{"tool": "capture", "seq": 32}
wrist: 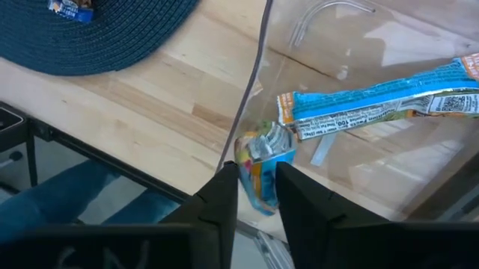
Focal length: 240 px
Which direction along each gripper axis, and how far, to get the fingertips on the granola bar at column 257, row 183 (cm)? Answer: In the tool frame, the granola bar at column 257, row 183 is offset from the fingertips by 0.2 centimetres to the left, 0.2 centimetres down and 0.5 centimetres back.
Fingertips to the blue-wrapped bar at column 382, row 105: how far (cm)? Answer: The distance separating the blue-wrapped bar at column 382, row 105 from the fingertips is 10.1 centimetres.
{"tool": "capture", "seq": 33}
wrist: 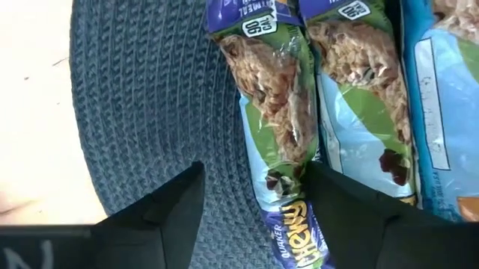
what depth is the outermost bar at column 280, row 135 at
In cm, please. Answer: The outermost bar at column 280, row 135 appears at a camera distance of 8.9 centimetres.
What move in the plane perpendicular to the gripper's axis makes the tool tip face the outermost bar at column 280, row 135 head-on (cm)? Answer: You point straight at the outermost bar at column 280, row 135 after moving 0.5 centimetres to the right and 2.4 centimetres up.
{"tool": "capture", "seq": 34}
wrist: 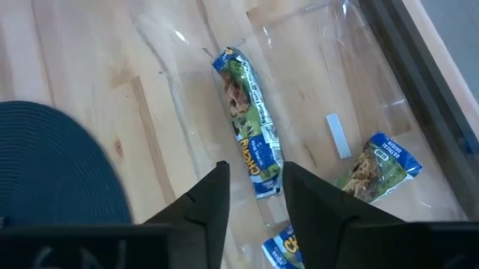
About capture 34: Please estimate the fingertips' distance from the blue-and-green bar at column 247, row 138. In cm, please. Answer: The blue-and-green bar at column 247, row 138 is located 9.5 centimetres from the end effector's fingertips.
